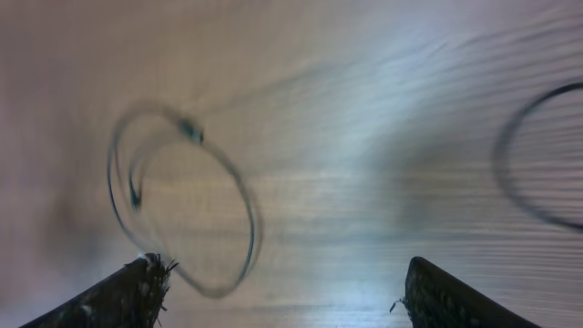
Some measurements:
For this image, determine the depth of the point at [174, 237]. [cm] 43.9 cm
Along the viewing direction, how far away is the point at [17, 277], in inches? 24.3 in
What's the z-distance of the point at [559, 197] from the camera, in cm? 26.2 cm
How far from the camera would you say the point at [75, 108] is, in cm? 48.0 cm
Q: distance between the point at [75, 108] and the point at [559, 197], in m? 0.642 m
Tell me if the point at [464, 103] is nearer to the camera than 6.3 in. no
